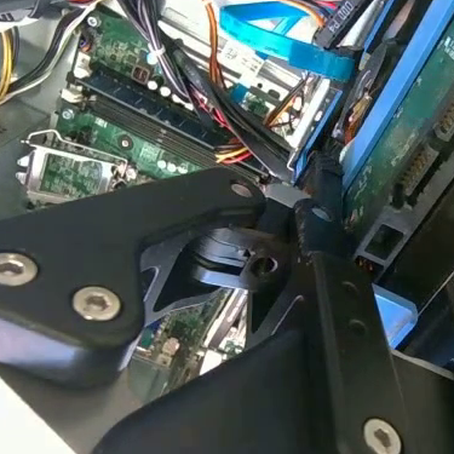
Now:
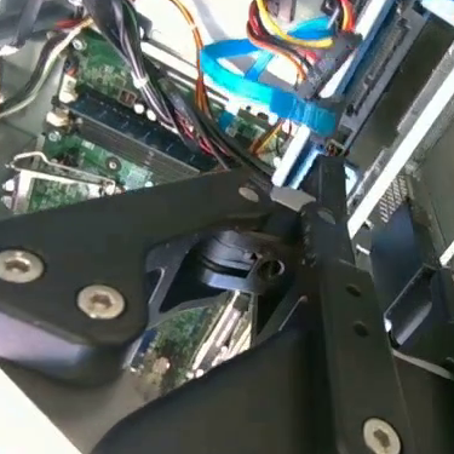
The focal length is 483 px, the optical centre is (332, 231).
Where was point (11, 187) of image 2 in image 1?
[26, 163]
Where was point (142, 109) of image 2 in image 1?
[155, 86]
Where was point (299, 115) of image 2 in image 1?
[318, 66]
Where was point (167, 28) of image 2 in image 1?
[180, 5]
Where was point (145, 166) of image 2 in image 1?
[158, 144]
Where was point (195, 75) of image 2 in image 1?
[208, 53]
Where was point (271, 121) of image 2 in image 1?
[281, 98]
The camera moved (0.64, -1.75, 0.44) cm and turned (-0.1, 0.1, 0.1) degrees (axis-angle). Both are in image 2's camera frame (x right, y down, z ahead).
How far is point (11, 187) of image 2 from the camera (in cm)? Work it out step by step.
Same point in image 1: (26, 163)
Lens distortion: too large to triangulate
Depth ≈ 33.4 cm
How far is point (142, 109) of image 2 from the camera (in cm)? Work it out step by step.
Same point in image 1: (155, 86)
Lens distortion: small
Corrected for the turn = (155, 86) rotated by (0.1, -0.1, -0.1) degrees = (154, 85)
Parallax in y = 85 - 109 = -24 px
Pixels from centre = 85 - 231 = -146 px
Depth = (focal length × move down - pixels from centre × move ahead) / parallax = (483 × (-1.75) - (-146) × 0.44) / (-24) = (-845.25 - (-64.24)) / (-24) = -781.01 / (-24) = 32.5 cm
